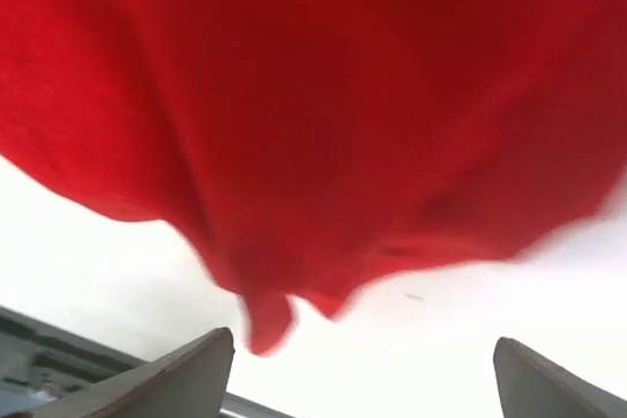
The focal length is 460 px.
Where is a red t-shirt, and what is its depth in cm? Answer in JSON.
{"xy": [333, 137], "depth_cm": 12.9}
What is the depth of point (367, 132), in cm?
12.7
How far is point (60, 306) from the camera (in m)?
0.246
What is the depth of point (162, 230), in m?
0.183
